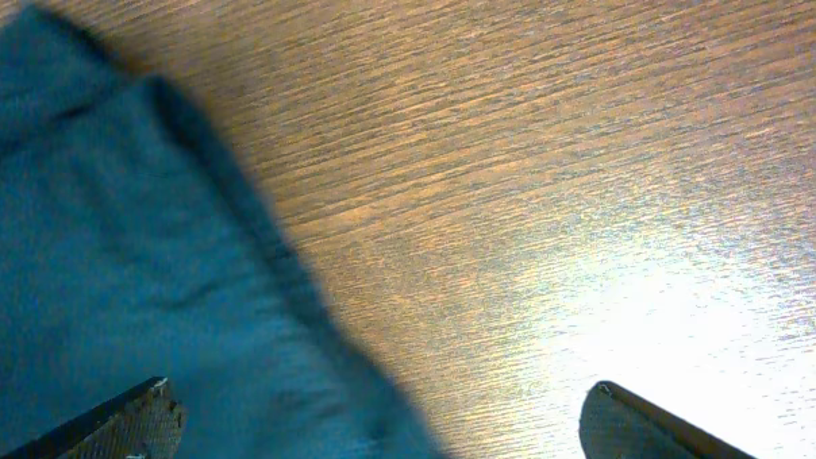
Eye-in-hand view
[request] After going 0.2 meters forward, am I still short of the navy garment at pixel (130,278)?
(1) No (2) Yes
[reply] (1) No
[request] Sideways adjustment for the navy garment at pixel (130,278)?
(1) 0.106 meters right (2) 0.106 meters left
[reply] (2) 0.106 meters left
